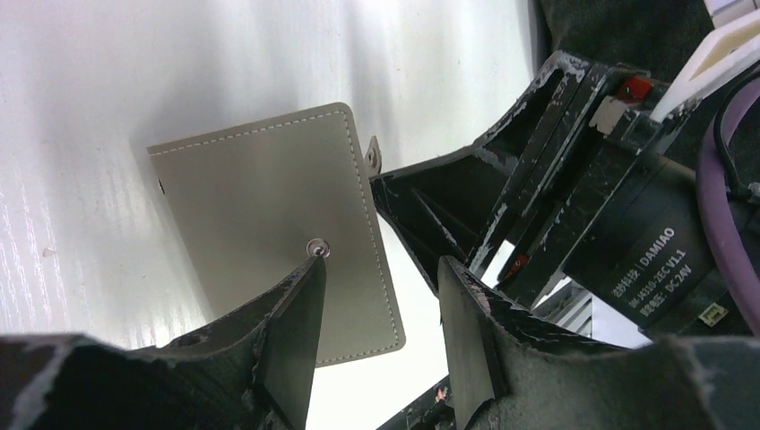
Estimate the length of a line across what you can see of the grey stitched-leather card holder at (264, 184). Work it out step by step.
Real size ≈ 7.7 cm
Edge pixels: (194, 267), (377, 223)
Size in pixels = √((377 − 194)² + (267 − 223)²) = 188 px
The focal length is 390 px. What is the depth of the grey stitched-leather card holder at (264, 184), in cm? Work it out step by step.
Distance from the camera = focal length × real size ÷ size in pixels = 390 × 7.7 ÷ 188 = 16.0 cm
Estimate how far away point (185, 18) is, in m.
0.159
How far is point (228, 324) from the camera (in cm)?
8.3
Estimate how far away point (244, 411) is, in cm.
6.2
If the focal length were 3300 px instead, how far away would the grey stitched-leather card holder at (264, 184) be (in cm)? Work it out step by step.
Distance from the camera = focal length × real size ÷ size in pixels = 3300 × 7.7 ÷ 188 = 135.2 cm
